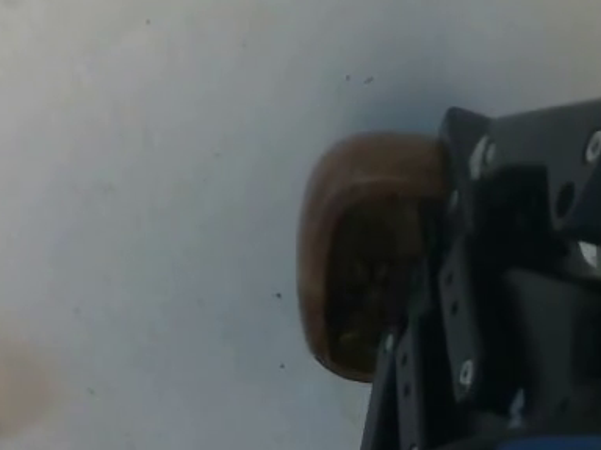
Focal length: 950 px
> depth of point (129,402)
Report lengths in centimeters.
48.9
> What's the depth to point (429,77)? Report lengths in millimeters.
335
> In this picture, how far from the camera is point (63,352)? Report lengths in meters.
0.467
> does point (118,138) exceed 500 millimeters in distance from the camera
no
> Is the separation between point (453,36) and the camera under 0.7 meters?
yes
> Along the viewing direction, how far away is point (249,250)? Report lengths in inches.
15.9
